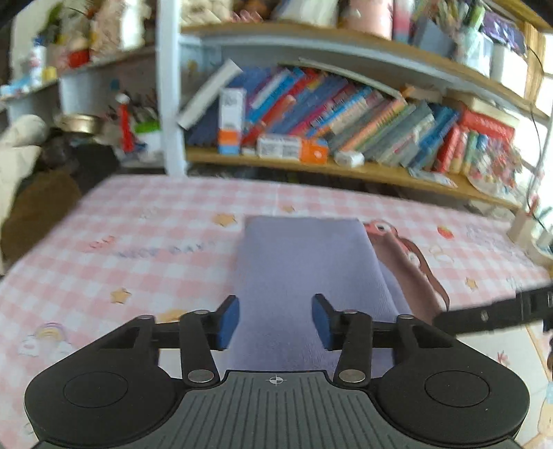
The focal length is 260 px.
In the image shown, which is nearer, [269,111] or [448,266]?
[448,266]

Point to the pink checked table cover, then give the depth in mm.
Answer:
[138,235], 362 mm

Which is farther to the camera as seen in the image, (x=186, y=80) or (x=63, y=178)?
(x=186, y=80)

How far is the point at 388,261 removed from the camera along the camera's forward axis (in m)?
0.305

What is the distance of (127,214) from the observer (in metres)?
0.407

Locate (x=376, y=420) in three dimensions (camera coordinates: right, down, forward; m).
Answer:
(0.022, 0.040, 0.043)

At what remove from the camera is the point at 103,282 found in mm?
279

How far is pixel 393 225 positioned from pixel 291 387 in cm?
43.2

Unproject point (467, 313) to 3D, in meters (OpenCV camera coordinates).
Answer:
(0.123, 0.048, 0.128)

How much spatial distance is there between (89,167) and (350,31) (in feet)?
2.062

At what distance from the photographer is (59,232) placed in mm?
349

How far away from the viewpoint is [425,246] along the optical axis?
1.269ft

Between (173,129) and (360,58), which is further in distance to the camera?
(360,58)

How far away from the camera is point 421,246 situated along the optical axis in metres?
0.386

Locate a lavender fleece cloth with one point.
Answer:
(304,269)

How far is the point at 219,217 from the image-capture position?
41.5 centimetres

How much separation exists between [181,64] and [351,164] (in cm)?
46.7

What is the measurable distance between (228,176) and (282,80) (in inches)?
10.25

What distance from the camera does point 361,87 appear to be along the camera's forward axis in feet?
1.530
